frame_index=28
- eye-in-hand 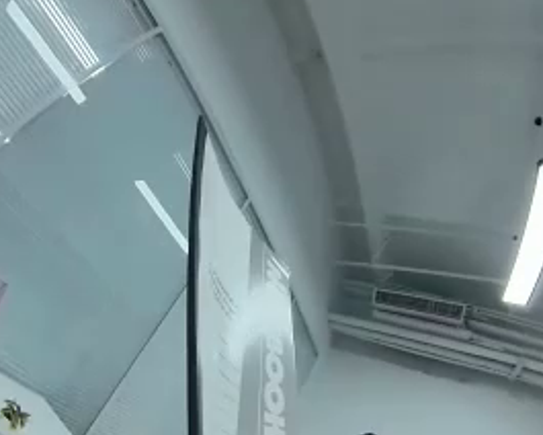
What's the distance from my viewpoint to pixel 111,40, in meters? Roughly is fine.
1.2 m
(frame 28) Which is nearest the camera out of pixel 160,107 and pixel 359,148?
Pixel 160,107
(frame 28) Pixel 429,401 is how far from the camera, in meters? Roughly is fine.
2.7 m
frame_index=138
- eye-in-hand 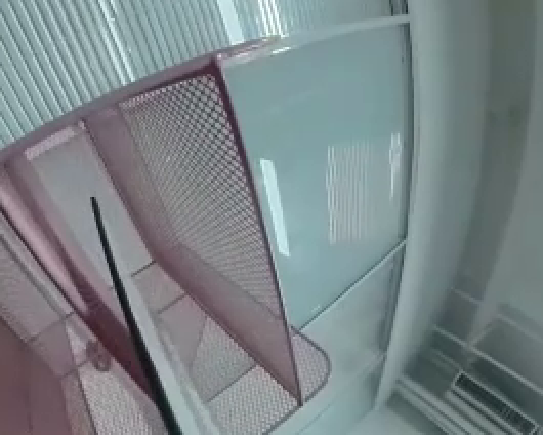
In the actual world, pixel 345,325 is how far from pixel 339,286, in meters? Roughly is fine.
0.4 m
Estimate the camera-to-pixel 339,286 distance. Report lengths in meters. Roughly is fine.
1.5 m
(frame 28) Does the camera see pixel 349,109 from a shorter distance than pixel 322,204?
Yes
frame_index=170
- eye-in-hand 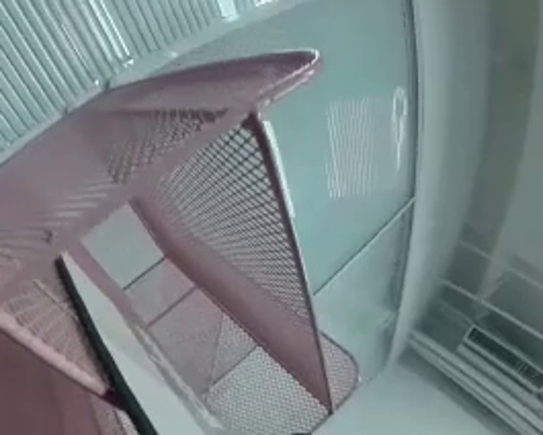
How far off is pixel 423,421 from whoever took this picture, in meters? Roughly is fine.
2.6 m
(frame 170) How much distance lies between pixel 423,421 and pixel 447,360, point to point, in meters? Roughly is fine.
0.7 m
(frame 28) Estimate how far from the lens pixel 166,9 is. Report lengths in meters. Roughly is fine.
1.4 m
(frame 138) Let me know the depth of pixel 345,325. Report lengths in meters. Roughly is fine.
1.7 m
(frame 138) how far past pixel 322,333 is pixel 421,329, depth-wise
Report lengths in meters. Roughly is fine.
1.2 m
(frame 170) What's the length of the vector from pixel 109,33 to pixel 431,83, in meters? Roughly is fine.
1.4 m
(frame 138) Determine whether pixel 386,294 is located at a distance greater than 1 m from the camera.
Yes
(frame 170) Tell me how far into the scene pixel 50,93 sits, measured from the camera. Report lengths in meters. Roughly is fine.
0.5 m
